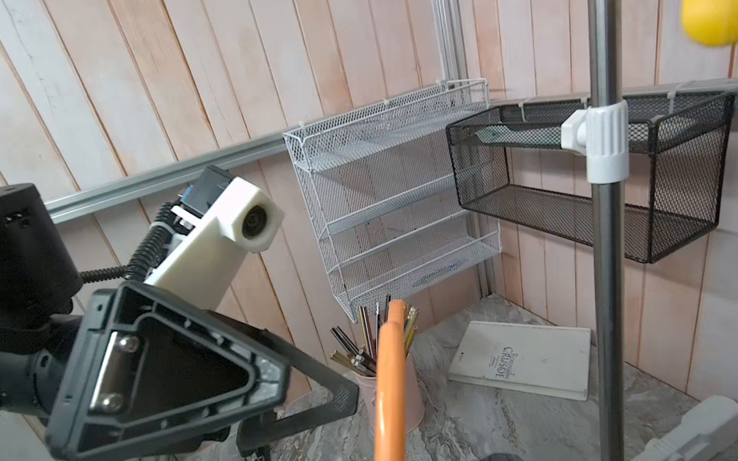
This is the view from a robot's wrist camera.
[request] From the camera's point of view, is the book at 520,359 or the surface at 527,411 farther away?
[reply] The more distant is the book at 520,359.
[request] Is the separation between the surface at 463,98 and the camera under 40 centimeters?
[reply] No.
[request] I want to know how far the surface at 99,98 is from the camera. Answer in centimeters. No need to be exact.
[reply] Approximately 60 centimeters.
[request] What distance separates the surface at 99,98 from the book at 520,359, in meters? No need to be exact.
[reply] Approximately 0.75 meters.
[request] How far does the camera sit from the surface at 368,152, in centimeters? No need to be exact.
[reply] The depth is 61 centimeters.
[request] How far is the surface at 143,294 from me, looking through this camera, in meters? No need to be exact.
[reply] Approximately 0.16 meters.
